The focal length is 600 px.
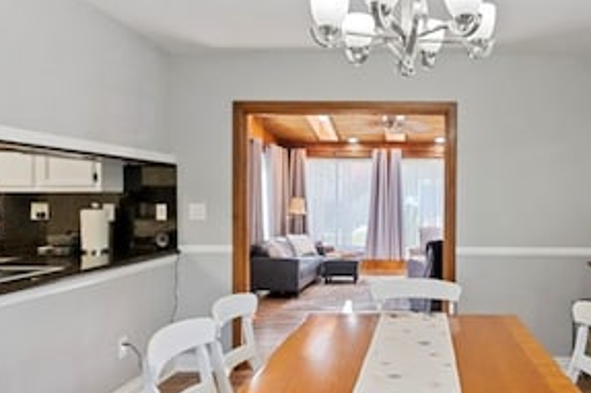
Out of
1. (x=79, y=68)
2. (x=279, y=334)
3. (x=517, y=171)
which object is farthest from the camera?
(x=279, y=334)

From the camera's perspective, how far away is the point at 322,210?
1099 cm

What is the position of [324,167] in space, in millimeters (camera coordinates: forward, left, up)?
(11016, -584, 522)

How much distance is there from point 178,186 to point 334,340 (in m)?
2.68

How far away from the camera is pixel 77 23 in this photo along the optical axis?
351cm

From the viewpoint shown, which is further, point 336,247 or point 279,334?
point 336,247

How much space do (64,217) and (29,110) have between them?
3.90 ft

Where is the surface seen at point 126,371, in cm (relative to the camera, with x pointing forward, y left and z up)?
(401, 100, -109)

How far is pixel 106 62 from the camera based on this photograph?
3.80m

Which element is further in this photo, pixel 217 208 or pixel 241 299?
pixel 217 208

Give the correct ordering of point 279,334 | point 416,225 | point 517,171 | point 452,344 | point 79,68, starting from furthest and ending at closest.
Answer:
point 416,225, point 279,334, point 517,171, point 79,68, point 452,344

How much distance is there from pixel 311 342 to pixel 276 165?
7.74 metres

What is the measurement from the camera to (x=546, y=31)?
11.5ft

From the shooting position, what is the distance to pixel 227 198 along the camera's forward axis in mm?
4584

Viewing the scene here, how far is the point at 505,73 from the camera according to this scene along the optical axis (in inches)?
164

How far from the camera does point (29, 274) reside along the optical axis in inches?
123

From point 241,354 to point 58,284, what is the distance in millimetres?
1285

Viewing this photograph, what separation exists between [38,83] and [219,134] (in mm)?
1564

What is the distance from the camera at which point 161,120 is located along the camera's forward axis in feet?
14.9

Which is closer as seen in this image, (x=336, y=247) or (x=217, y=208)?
(x=217, y=208)

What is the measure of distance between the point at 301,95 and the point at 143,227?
1.45 meters

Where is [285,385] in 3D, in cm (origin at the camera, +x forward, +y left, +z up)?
(174, 2, -54)

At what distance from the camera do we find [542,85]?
4.13 metres
